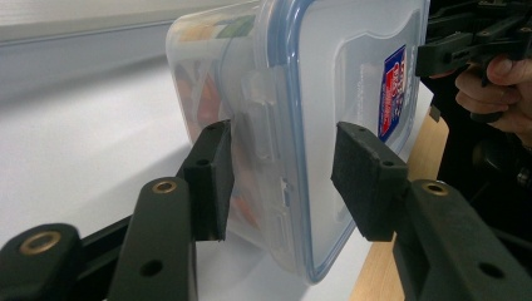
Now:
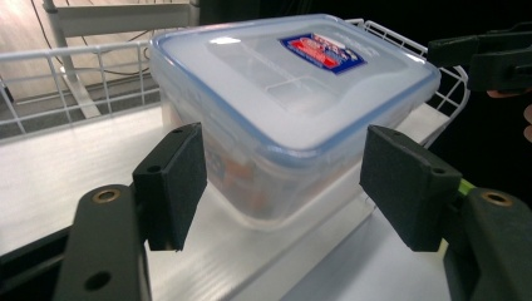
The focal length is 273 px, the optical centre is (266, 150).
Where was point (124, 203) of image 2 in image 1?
on the gripper
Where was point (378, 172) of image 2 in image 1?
on the gripper
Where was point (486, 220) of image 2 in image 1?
on the gripper
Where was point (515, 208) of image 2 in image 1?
on the gripper
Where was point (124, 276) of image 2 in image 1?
on the gripper
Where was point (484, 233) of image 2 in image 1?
on the gripper
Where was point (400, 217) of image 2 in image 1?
on the gripper
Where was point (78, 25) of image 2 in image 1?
out of view
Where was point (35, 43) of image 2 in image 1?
out of view
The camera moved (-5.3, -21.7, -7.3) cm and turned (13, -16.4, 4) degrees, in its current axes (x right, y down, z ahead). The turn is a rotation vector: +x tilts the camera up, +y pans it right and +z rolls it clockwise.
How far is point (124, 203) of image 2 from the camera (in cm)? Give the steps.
Match in image 1: it moves with the camera, so can't triangulate
Estimated depth ≈ 7.0 cm
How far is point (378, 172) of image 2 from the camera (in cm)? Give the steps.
Match in image 1: it moves with the camera, so can't triangulate
Estimated depth ≈ 10.2 cm
